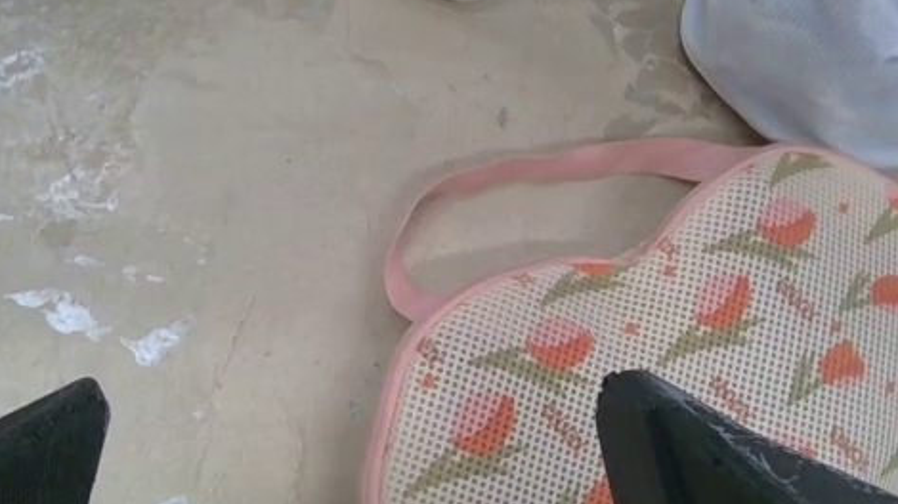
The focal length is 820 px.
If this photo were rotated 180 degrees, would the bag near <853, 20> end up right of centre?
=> no
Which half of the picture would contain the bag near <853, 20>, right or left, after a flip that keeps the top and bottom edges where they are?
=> left
